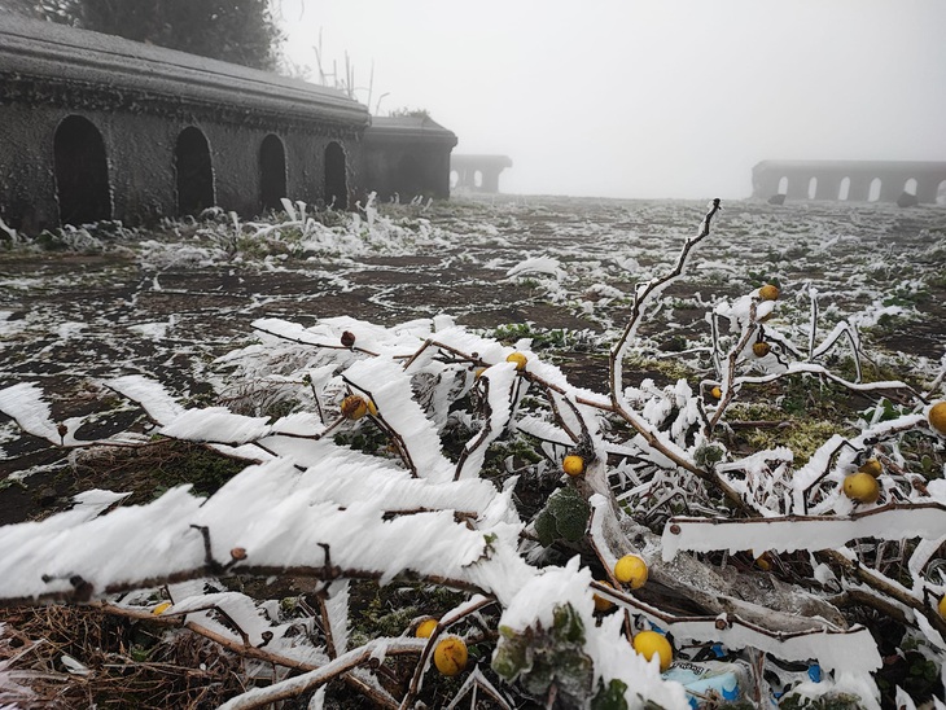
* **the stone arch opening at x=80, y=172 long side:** 0.52 m
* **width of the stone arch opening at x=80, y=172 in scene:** 0.26 m
